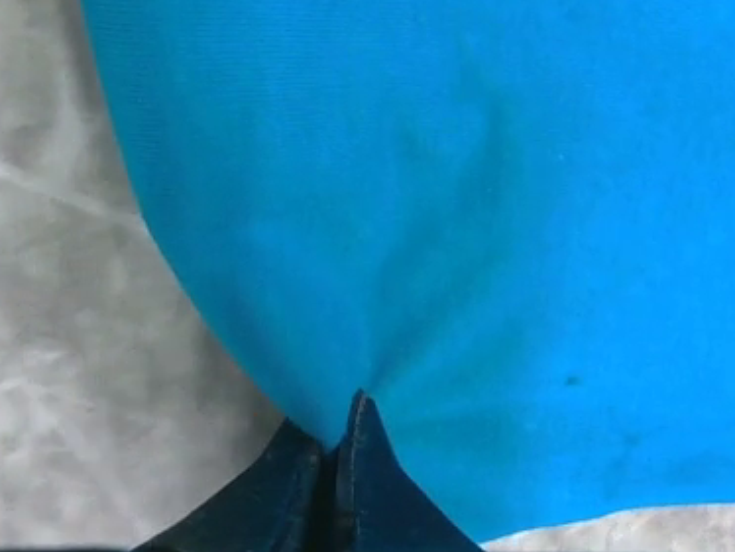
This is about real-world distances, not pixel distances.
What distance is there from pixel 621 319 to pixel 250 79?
0.287 ft

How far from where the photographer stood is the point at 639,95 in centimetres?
13.9

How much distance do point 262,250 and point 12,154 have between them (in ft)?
0.138

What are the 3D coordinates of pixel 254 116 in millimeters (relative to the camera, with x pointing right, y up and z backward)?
(-18, 26, -126)

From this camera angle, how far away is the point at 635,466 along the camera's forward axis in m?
0.176

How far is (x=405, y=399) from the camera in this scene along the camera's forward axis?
0.152 m

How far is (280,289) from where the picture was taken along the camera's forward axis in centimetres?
13.7

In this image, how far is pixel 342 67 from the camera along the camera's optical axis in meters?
0.127

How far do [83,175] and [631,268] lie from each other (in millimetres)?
103

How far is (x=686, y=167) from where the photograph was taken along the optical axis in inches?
5.77

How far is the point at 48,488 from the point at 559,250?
0.106 metres

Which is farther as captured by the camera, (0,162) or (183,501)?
(183,501)

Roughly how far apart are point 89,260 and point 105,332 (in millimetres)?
14

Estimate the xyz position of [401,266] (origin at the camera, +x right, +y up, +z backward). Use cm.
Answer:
(0.6, 0.2, -14.2)

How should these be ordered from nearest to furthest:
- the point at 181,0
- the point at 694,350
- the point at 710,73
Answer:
the point at 181,0 → the point at 710,73 → the point at 694,350

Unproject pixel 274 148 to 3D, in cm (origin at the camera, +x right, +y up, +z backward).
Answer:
(-1.5, 2.1, -12.9)

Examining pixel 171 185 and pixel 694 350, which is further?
pixel 694 350

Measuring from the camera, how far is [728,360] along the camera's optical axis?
16.8 centimetres

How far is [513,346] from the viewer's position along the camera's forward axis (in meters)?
0.153

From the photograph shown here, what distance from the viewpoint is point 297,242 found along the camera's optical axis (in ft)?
0.446

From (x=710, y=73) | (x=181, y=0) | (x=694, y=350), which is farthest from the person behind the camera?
(x=694, y=350)

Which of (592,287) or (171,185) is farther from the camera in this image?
(592,287)

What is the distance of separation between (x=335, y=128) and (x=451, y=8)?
0.027 m
